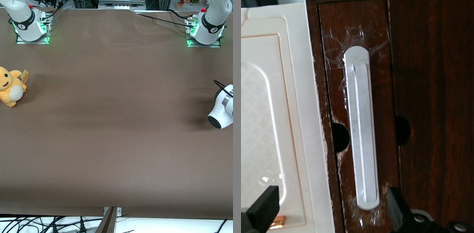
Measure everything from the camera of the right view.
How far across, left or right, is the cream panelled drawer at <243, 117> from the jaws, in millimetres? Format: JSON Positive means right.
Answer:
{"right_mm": -124}
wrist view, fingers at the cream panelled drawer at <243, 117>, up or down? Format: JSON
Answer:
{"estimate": "up"}
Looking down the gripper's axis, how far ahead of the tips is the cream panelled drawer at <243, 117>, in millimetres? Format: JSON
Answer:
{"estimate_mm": 95}
